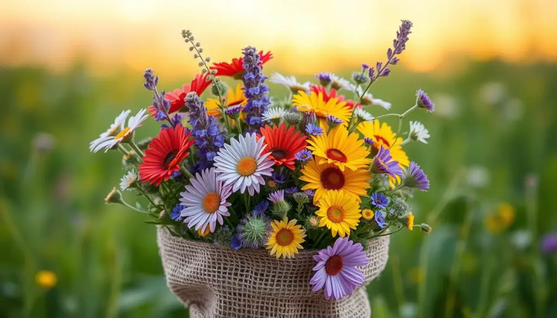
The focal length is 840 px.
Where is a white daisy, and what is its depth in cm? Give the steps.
Position in the image: (244, 163)
Edge pixels: (240, 192), (248, 133)
Apparent span = √((248 - 240)² + (192 - 133)²) = 60 px
Physical span ≈ 5.2 cm
Depth = focal length × physical span / apparent span = 840 × 5.2 / 60 = 72.8 cm
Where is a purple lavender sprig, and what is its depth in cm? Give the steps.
Position in the image: (254, 87)
Edge pixels: (251, 46), (257, 126)
Apparent span = √((257 - 251)² + (126 - 46)²) = 80 px
Physical span ≈ 7.5 cm
Depth = focal length × physical span / apparent span = 840 × 7.5 / 80 = 78.8 cm
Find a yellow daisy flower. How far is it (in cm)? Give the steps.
Position in the image: (334, 180)
Edge pixels: (300, 176), (370, 185)
Apparent span = √((370 - 300)² + (185 - 176)²) = 71 px
Physical span ≈ 6.4 cm
Depth = focal length × physical span / apparent span = 840 × 6.4 / 71 = 75.7 cm
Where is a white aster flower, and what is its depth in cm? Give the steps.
Position in the image: (205, 201)
Edge pixels: (199, 230), (212, 167)
Apparent span = √((212 - 199)² + (230 - 167)²) = 64 px
Physical span ≈ 5.8 cm
Depth = focal length × physical span / apparent span = 840 × 5.8 / 64 = 76.1 cm
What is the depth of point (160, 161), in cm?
78.3
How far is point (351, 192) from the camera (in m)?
0.758
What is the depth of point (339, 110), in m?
0.805
